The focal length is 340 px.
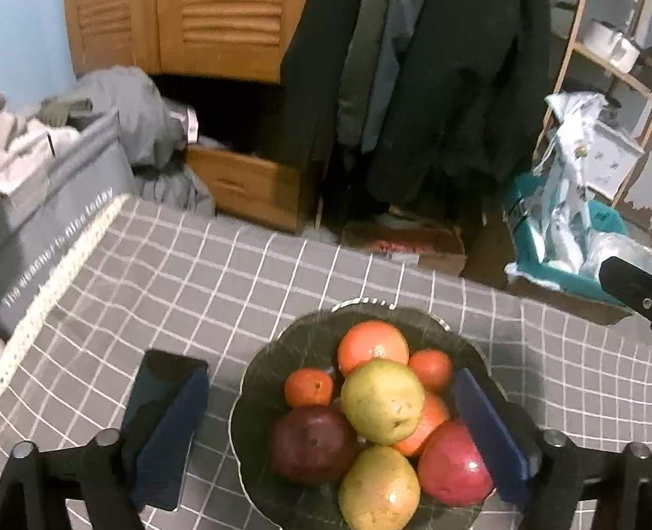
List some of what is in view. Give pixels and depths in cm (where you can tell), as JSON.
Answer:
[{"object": "dark phone", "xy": [162, 387]}, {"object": "yellow pear", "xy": [381, 400], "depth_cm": 21.3}, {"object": "dark red apple", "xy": [312, 444], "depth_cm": 23.0}, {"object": "grey bag", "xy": [39, 237], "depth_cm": 31.3}, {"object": "dark scalloped bowl", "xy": [254, 397], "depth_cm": 27.4}]

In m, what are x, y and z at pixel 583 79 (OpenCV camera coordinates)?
(0.756, -0.558, 0.670)

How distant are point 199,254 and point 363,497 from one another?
0.318 m

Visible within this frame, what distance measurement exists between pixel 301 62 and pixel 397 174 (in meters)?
0.252

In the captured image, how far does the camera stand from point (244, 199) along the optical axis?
0.864 meters

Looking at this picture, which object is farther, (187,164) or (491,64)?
(187,164)

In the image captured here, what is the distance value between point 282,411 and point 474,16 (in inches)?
21.79

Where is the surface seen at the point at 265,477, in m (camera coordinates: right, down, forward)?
(-0.051, 0.177, 0.240)

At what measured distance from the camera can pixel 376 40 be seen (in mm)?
426

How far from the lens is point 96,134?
355mm

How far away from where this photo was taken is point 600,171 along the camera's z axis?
0.601 meters

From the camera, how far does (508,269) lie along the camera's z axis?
525mm

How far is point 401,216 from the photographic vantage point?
0.870m

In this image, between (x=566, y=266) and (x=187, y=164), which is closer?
(x=566, y=266)

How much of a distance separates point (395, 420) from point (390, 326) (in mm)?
113

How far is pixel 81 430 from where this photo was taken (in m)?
0.243

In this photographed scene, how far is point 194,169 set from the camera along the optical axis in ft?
2.756

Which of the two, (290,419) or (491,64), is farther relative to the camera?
(491,64)
